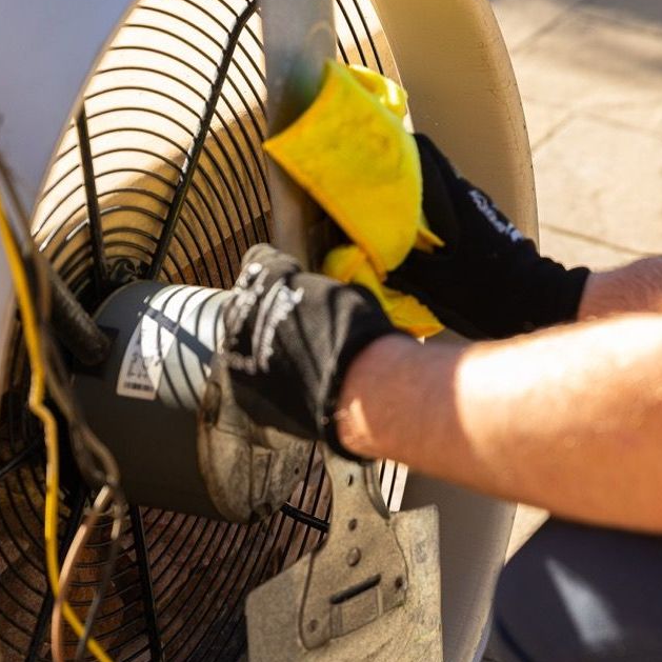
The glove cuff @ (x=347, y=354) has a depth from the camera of 1.42m.
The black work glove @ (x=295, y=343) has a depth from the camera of 1.43m.
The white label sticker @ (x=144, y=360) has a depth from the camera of 1.53m.
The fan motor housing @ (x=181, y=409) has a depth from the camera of 1.52m.
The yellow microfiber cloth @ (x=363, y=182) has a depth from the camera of 1.54m.
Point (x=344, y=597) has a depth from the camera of 1.62m.
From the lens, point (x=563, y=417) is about 1.35m away.
